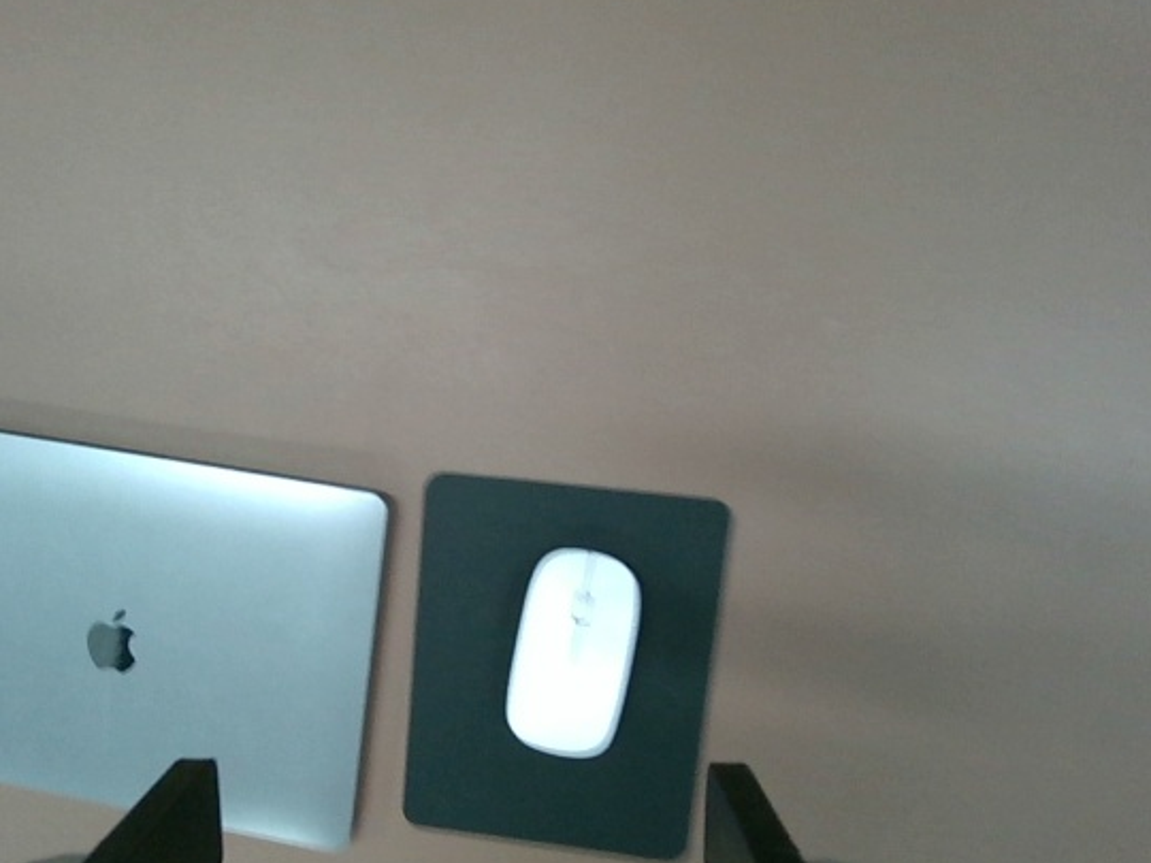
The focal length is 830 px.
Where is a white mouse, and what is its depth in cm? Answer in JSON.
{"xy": [580, 612], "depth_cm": 43.1}
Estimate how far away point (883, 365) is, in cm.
41.7
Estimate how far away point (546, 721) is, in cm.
44.1
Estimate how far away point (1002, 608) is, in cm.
42.8
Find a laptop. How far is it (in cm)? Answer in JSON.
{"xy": [96, 616], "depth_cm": 46.5}
